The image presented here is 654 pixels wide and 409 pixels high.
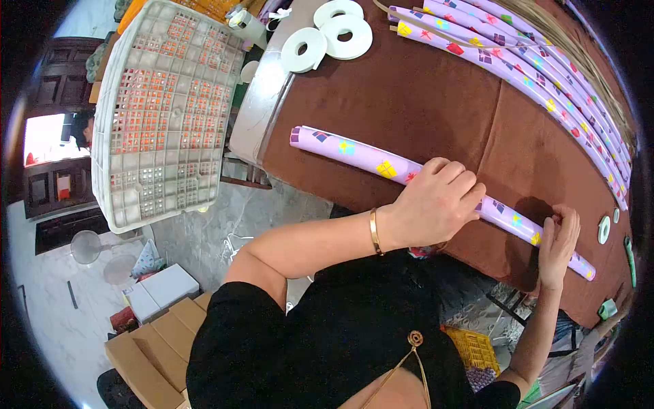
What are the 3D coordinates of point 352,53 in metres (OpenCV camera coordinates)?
(0.038, -0.217, 0.244)

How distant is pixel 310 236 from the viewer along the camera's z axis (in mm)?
264

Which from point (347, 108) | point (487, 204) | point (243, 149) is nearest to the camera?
point (487, 204)

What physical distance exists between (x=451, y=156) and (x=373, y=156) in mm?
109

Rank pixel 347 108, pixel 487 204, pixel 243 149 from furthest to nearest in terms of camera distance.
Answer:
pixel 243 149 → pixel 347 108 → pixel 487 204

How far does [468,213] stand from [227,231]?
59.15 inches

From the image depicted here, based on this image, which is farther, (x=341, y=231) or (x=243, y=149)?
(x=243, y=149)

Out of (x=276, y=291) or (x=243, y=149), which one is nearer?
(x=276, y=291)

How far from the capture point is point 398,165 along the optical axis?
238 mm

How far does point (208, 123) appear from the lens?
57.2 centimetres

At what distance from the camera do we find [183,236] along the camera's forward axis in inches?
65.96

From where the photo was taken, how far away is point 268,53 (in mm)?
289

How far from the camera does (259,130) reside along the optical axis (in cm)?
31.6

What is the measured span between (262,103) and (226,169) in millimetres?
1127

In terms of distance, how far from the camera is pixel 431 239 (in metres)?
0.213

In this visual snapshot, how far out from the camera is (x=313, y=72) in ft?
0.898

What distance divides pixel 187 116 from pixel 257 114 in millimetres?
362

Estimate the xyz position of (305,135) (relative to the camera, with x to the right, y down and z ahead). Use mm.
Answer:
(-28, -91, 268)

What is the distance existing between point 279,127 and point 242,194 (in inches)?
42.70

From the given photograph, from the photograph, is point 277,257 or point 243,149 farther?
point 243,149

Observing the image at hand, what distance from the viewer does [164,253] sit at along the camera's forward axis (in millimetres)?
1862

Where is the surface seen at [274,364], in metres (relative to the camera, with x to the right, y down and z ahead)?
(-0.093, 0.287, 0.283)

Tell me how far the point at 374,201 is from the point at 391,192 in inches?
1.05
